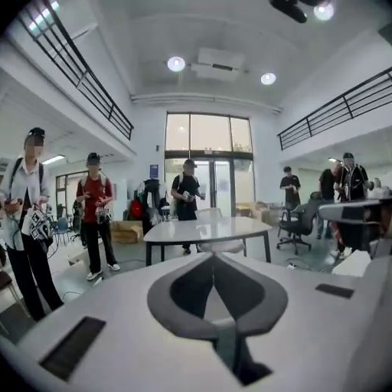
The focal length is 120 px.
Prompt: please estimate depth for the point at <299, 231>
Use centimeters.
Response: Roughly 152.0 cm.

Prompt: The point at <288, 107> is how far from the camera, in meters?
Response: 3.373 m or so.

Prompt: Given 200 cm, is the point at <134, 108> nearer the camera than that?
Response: nope

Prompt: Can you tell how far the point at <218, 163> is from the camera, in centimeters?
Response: It's roughly 441.1 cm from the lens.

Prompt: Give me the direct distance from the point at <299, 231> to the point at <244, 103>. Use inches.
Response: approx 201.1 in

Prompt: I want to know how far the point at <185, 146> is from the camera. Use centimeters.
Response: About 433.9 cm.

